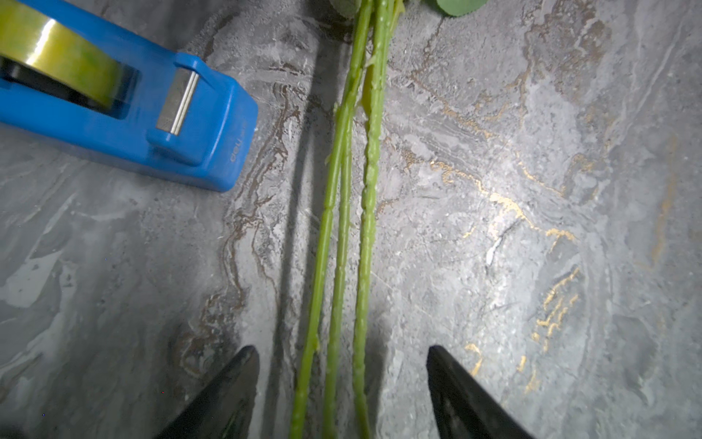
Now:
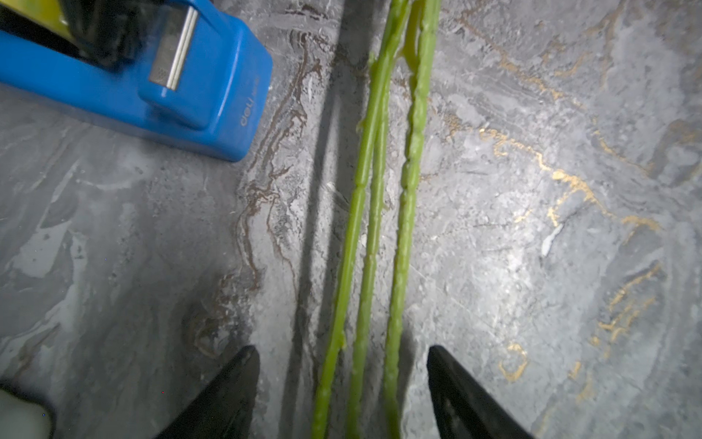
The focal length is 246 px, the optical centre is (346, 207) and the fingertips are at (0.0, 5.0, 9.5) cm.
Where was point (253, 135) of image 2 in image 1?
[240, 169]
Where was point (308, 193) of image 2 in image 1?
[288, 218]
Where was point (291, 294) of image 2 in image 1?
[274, 310]
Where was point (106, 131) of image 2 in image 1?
[104, 167]
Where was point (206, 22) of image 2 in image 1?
[204, 82]
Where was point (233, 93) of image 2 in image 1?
[224, 135]
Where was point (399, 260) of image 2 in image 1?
[362, 268]
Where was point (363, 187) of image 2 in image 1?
[331, 209]
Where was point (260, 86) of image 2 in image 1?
[247, 128]
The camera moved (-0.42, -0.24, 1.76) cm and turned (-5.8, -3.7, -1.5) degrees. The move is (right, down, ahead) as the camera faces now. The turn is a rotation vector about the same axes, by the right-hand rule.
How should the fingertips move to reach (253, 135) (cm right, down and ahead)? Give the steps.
Match in image 1: (240, 169)
Lens distortion: small
Without the rotation = (240, 169) rotated by (5.8, 3.7, 1.5) degrees = (258, 142)
Parallax in y = 142 − 135 = 7 px, too small to triangulate
Depth by eye ≈ 10.9 cm
Right of the camera ≈ -4.1 cm
Down from the camera ≈ -3.0 cm
Offset = (right, down, depth) − fingertips = (-4.1, -3.0, 10.9) − (0.0, 5.0, 9.5) = (-4.1, -8.0, 1.4) cm
Is that point where the fingertips would close? no
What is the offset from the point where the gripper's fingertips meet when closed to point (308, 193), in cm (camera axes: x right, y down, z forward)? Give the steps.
Match in image 1: (288, 218)
Lens distortion: small
Without the rotation = (288, 218) rotated by (5.8, 3.7, 1.5) degrees = (305, 192)
Parallax in x = 305 − 308 = -3 px, too small to triangulate
Depth by eye ≈ 11.0 cm
Right of the camera = (x − centre x) × depth ÷ focal length = (308 − 346) × 11.0 ÷ 246 = -1.7 cm
Down from the camera = (y − centre y) × depth ÷ focal length = (193 − 207) × 11.0 ÷ 246 = -0.6 cm
Offset = (right, down, depth) − fingertips = (-1.7, -0.6, 11.0) − (0.0, 5.0, 9.5) = (-1.7, -5.6, 1.5) cm
Is that point where the fingertips would close? no
